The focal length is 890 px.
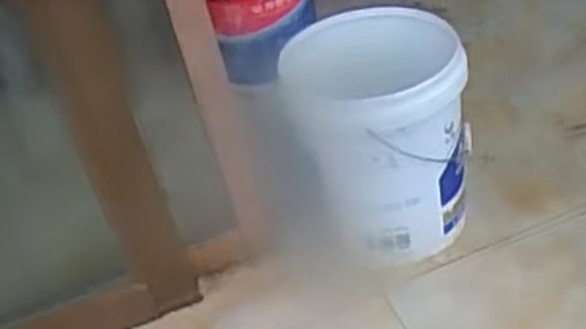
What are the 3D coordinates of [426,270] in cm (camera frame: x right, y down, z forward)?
(22.6, 18.0, 149.7)

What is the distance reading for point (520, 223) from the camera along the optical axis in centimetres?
155.3

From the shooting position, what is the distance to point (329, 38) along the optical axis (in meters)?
1.603

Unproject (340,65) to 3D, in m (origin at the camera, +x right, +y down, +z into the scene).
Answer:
(0.086, -0.176, 1.608)

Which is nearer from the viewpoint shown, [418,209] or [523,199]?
[418,209]

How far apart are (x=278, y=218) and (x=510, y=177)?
46.0 centimetres

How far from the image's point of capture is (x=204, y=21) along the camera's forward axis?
140.5 cm

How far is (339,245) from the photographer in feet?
4.906

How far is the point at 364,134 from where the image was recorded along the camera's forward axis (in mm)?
1393

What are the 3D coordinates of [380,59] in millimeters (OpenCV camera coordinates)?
(153, -183, 1557)

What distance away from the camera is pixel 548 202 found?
5.217 ft

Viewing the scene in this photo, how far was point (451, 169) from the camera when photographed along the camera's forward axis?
4.774ft

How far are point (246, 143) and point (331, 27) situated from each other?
0.265 metres

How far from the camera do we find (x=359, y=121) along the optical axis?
1389 mm

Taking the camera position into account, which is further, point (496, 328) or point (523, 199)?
point (523, 199)

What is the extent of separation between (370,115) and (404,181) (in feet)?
0.426

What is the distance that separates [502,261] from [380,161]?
292mm

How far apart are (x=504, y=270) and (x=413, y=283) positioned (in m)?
0.155

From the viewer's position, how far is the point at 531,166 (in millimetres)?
1693

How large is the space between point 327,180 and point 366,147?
102 mm
